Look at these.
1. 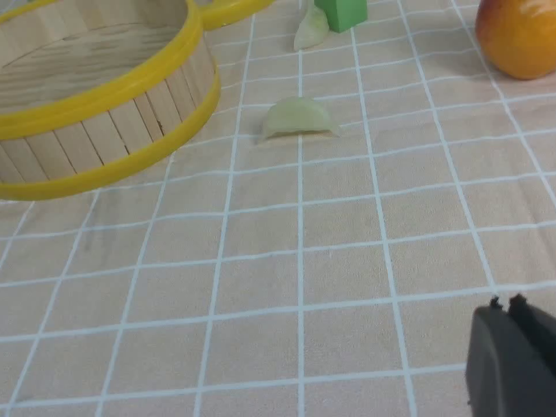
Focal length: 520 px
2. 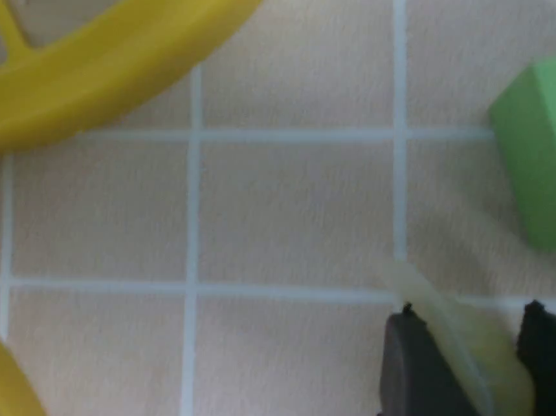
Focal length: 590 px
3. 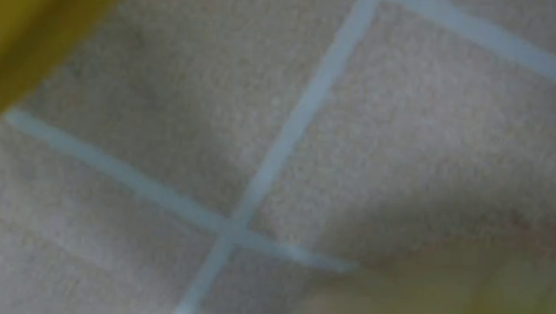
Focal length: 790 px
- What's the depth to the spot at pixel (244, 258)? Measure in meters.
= 0.116
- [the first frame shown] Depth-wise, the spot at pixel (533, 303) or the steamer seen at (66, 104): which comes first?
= spot at pixel (533, 303)
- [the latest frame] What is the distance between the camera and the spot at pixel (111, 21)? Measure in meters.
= 0.103
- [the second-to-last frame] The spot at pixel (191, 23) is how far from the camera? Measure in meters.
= 0.129
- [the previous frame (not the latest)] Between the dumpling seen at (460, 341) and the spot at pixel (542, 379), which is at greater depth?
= dumpling seen at (460, 341)
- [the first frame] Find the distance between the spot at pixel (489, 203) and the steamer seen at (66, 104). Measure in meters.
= 0.273
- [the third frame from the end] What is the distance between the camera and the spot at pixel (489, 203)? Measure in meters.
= 0.304
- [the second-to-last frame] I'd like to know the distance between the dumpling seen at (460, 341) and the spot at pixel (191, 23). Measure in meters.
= 0.088
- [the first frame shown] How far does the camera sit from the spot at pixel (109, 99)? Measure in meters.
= 0.357
